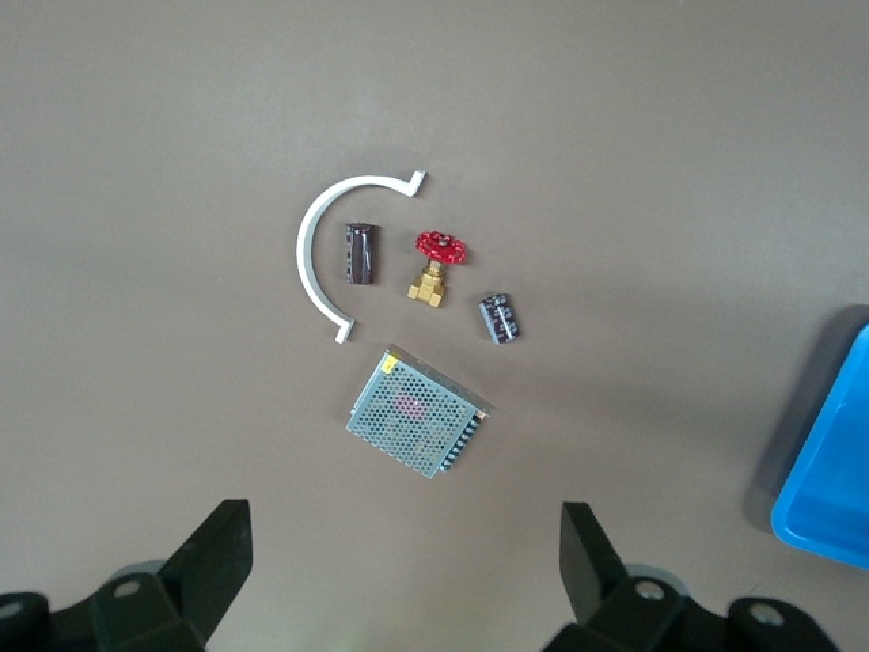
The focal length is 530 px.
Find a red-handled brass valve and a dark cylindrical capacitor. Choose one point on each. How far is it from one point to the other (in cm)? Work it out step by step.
Red-handled brass valve: pixel (441, 247), depth ≈ 51.9 cm
Dark cylindrical capacitor: pixel (360, 234), depth ≈ 53.8 cm
Gap in the image plane ≈ 8.5 cm
Depth gap = 53.8 − 51.9 = 1.9 cm
Straight-line distance = √(gap in the image plane² + depth gap²) = √(8.5² + 1.9²) = 8.7 cm
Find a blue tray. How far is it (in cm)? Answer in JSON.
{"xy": [822, 505], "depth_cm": 56.9}
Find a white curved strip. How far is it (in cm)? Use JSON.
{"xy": [409, 189], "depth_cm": 52.5}
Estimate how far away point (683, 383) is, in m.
0.56
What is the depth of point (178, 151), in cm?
56.6
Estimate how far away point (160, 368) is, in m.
0.62
